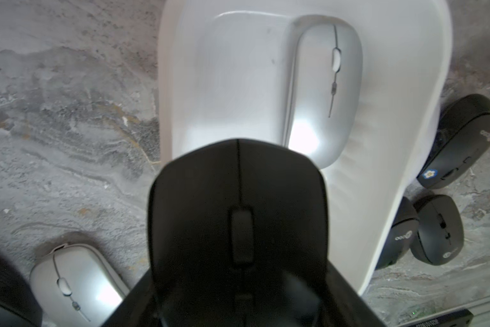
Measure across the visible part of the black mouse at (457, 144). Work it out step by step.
True size: about 5.0 cm
Endpoints: (438, 126), (475, 161)
Apparent size = sqrt((475 - 438)^2 + (161 - 126)^2) = 51 px
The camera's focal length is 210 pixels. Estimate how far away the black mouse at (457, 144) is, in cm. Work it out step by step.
Distance from the camera = focal length * true size / apparent size = 210 * 5.0 / 51 = 20.6 cm
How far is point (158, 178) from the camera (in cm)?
6.0
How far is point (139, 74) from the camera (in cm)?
14.9
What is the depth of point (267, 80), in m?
0.166
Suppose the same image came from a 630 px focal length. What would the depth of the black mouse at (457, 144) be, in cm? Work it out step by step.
Distance from the camera = focal length * true size / apparent size = 630 * 5.0 / 51 = 61.8 cm
